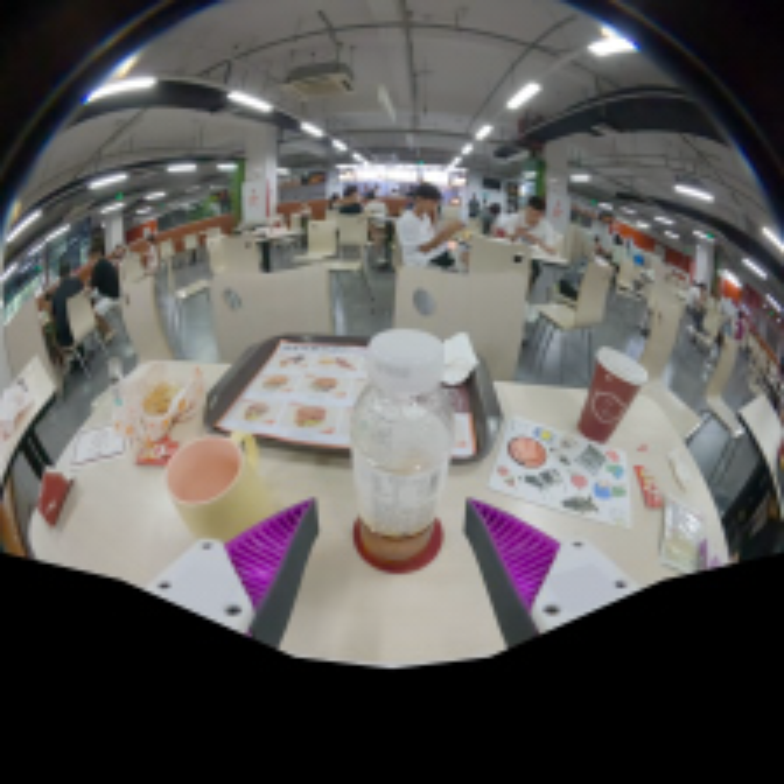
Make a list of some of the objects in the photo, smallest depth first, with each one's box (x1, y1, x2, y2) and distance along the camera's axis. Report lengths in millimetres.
1. clear plastic bottle: [350, 329, 455, 539], 161 mm
2. red round coaster: [354, 522, 444, 574], 268 mm
3. yellow mug: [164, 434, 276, 542], 272 mm
4. red paper cup: [578, 346, 648, 444], 328 mm
5. red sauce packet: [136, 438, 178, 466], 330 mm
6. sticker sheet: [490, 416, 630, 528], 357 mm
7. food wrapper: [116, 364, 206, 455], 380 mm
8. brown serving tray: [203, 336, 504, 466], 414 mm
9. sticker sheet: [217, 340, 476, 458], 458 mm
10. crumpled white napkin: [441, 332, 480, 385], 508 mm
11. beige chair: [396, 266, 528, 382], 729 mm
12. beige chair: [210, 266, 332, 364], 733 mm
13. beige chair: [122, 276, 175, 364], 951 mm
14. beige chair: [469, 234, 532, 273], 1526 mm
15. beige chair: [539, 262, 612, 382], 1590 mm

